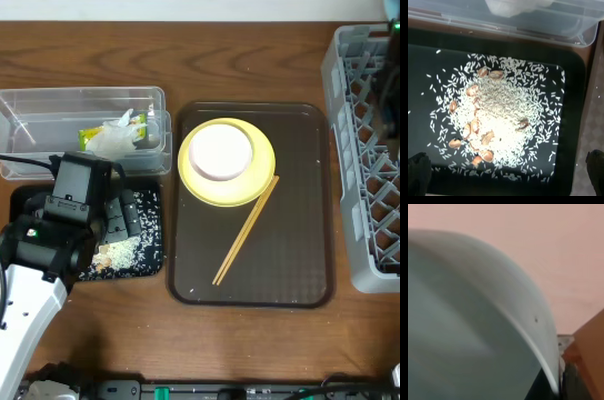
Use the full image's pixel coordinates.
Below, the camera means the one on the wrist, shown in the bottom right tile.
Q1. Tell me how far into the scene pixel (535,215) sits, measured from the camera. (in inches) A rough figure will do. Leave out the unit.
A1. 13

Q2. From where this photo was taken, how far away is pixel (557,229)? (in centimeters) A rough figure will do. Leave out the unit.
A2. 36

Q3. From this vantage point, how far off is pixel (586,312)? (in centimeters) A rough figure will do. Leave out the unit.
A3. 60

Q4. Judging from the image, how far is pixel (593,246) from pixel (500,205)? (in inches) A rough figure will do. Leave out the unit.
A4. 8

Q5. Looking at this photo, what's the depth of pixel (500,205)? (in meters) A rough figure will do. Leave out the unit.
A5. 0.30

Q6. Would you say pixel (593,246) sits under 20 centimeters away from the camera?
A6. No

